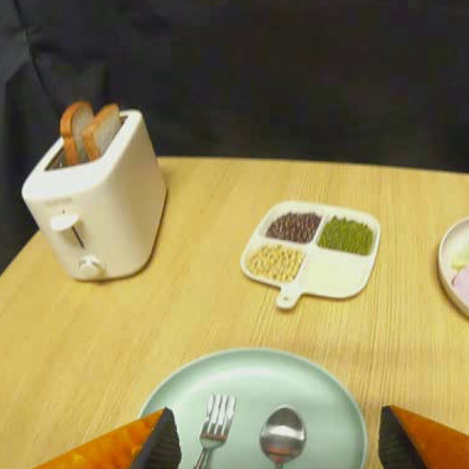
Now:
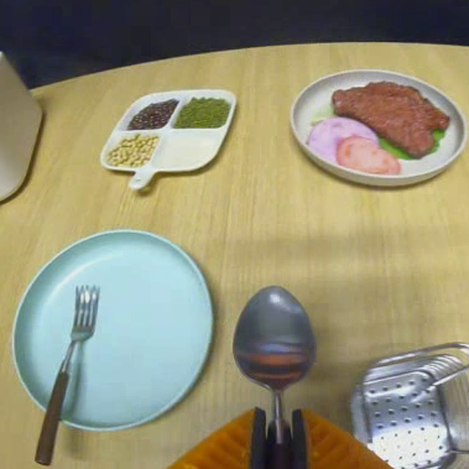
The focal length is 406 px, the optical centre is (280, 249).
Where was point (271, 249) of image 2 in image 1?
[414, 388]
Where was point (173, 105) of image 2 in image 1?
[316, 220]
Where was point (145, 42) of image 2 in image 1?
[278, 140]
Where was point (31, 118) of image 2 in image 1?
[158, 193]
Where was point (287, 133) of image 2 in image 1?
[431, 271]
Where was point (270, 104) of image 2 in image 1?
[409, 236]
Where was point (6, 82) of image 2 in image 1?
[142, 149]
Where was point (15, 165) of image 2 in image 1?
[141, 243]
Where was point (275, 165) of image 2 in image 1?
[417, 302]
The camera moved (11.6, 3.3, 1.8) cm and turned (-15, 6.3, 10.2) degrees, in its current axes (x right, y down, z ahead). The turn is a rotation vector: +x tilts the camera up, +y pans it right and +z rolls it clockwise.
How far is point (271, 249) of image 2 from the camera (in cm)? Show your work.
Match in image 1: (414, 388)
Lens distortion: too large to triangulate
Estimated depth ≈ 38.5 cm
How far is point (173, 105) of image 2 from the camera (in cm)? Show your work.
Match in image 1: (316, 220)
Lens distortion: too large to triangulate
Estimated depth ≈ 51.8 cm
